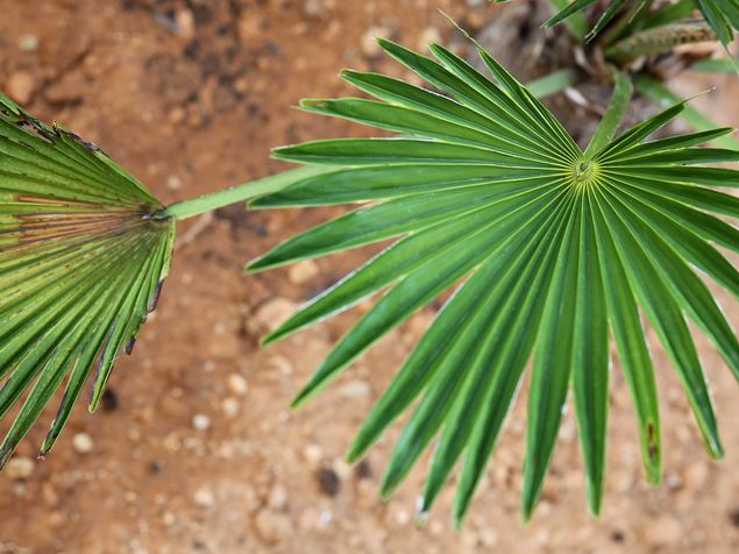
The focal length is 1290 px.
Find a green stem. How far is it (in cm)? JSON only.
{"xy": [241, 193], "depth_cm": 112.4}
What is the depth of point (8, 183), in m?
1.078
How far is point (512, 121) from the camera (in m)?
1.076
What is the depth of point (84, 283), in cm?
109.1
